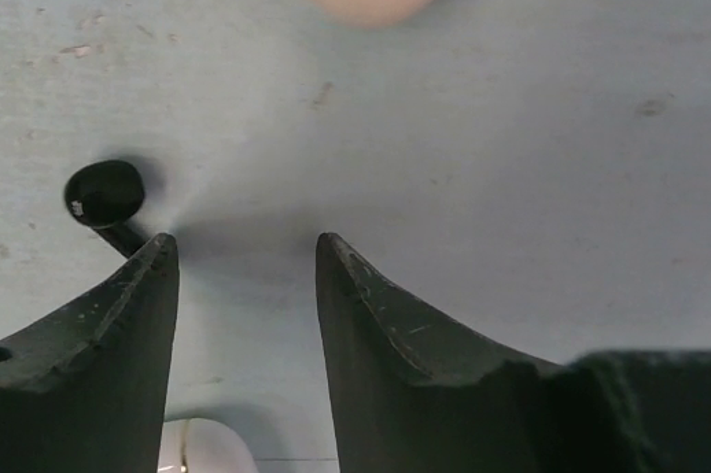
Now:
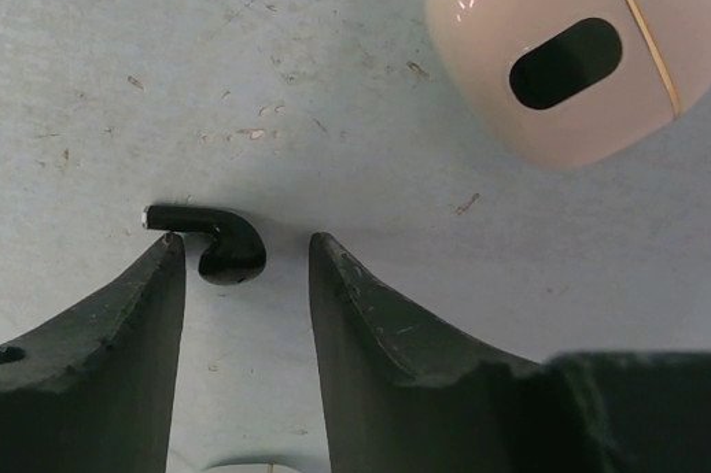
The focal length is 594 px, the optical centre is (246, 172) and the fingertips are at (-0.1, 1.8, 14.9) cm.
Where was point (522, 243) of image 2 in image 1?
[390, 132]
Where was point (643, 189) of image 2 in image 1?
[501, 53]
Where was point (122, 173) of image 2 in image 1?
out of view
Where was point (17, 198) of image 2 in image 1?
out of view
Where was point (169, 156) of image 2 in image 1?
[0, 90]
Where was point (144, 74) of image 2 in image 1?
out of view
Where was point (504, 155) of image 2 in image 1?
[347, 36]
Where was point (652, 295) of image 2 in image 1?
[544, 171]
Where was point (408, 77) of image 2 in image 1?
out of view
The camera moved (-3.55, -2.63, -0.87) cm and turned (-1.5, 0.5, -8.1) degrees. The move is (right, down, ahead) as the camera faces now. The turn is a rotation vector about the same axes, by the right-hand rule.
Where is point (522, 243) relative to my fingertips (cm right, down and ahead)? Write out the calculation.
Same point in image 1: (390, 132)
Lens distortion: small
With the camera's turn undone = (390, 132) rotated by (1.5, -0.5, 8.1) degrees = (390, 137)
Shift in x = 390 - 522 = -132 px
Pixels from centre = 390 - 246 = 144 px
Depth = (focal length * move right - pixels from centre * move ahead) / shift = (594 * (-3.55) - 144 * (-0.87)) / (-132) = (-2108.7 - (-125.28)) / (-132) = -1983.42 / (-132) = 15.0 cm
Right of the camera = (x - centre x) * depth / focal length = (522 - 246) * 15.0 / 594 = 7.0 cm
Down from the camera = (y - centre y) * depth / focal length = (243 - 172) * 15.0 / 594 = 1.8 cm
Offset = (right, down, depth) - fingertips = (7.0, 1.8, 15.0) - (-0.1, 1.8, 14.9) = (7.1, 0.0, 0.1) cm
Would the fingertips close on that exact spot? no
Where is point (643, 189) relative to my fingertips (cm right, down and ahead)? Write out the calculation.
Same point in image 1: (501, 53)
Lens distortion: small
With the camera's turn undone = (501, 53) rotated by (1.5, -0.5, 8.1) degrees = (511, 74)
Shift in x = 511 - 643 = -132 px
Pixels from centre = 511 - 246 = 265 px
Depth = (focal length * move right - pixels from centre * move ahead) / shift = (594 * (-3.55) - 265 * (-0.87)) / (-132) = (-2108.7 - (-230.55)) / (-132) = -1878.15 / (-132) = 14.2 cm
Right of the camera = (x - centre x) * depth / focal length = (643 - 246) * 14.2 / 594 = 9.5 cm
Down from the camera = (y - centre y) * depth / focal length = (189 - 172) * 14.2 / 594 = 0.4 cm
Offset = (right, down, depth) - fingertips = (9.5, 0.4, 14.2) - (-0.1, 1.8, 14.9) = (9.6, -1.4, -0.7) cm
Would the fingertips close on that exact spot? no
